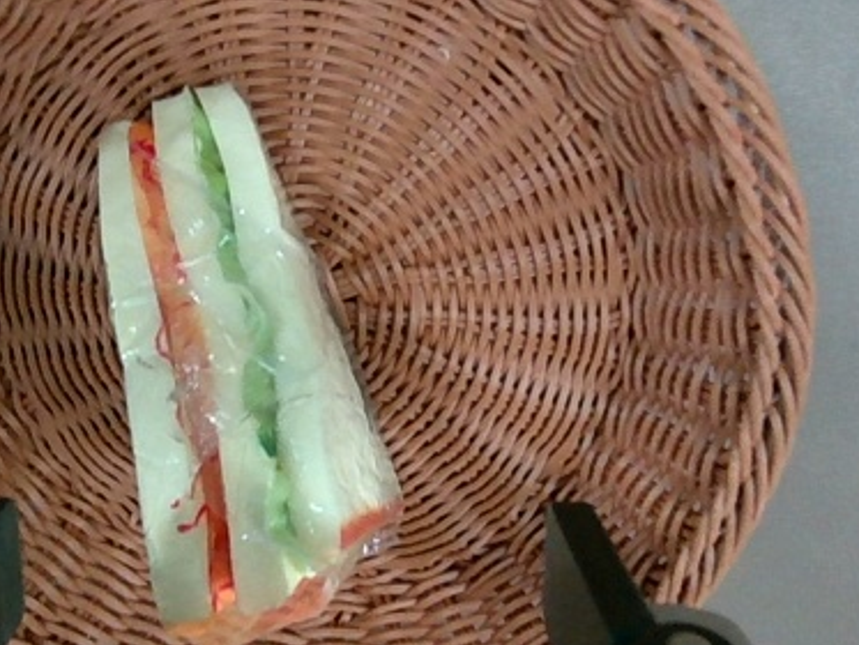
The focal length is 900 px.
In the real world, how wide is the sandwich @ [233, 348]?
5.6 centimetres.
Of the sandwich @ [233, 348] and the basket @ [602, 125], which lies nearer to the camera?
The sandwich.
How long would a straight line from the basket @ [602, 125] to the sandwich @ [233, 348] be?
13.4 centimetres.
